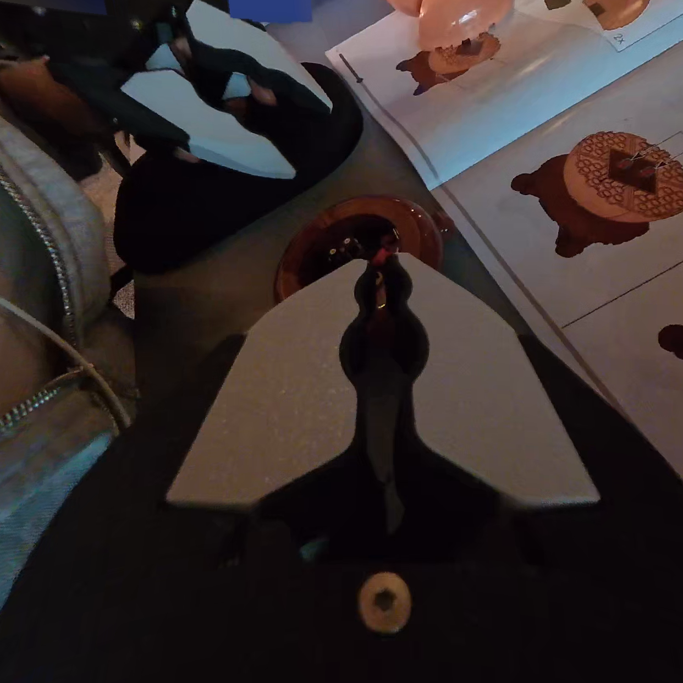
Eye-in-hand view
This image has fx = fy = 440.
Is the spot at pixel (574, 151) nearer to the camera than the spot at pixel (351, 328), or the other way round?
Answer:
spot at pixel (351, 328)
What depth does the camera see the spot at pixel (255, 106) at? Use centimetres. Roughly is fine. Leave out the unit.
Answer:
29
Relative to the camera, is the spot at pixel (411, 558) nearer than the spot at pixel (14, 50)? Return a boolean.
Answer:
true
